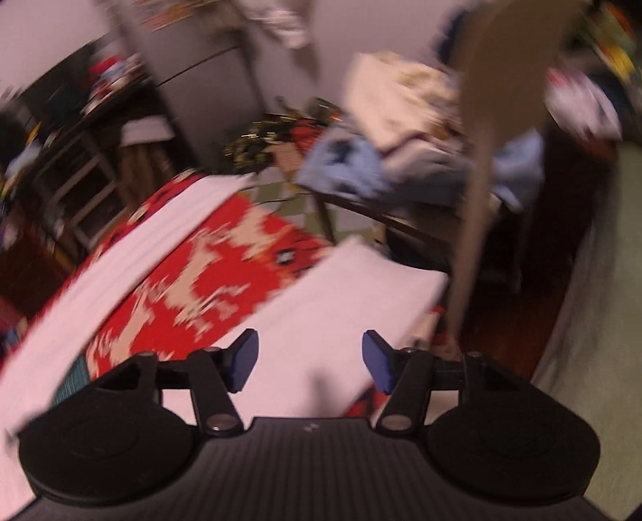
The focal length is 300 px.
estimated 3D distance, the spot at (355,215) to the spot at (329,266): 820 mm
the spot at (448,159) camera distance: 230 mm
camera depth of the spot at (355,215): 1065 mm
estimated 3D distance, the spot at (269,298) to the spot at (448,159): 211 mm
closer to viewer the spot at (329,266) vs the spot at (561,253): the spot at (329,266)
closest between the spot at (269,298) and the spot at (522,203): the spot at (269,298)
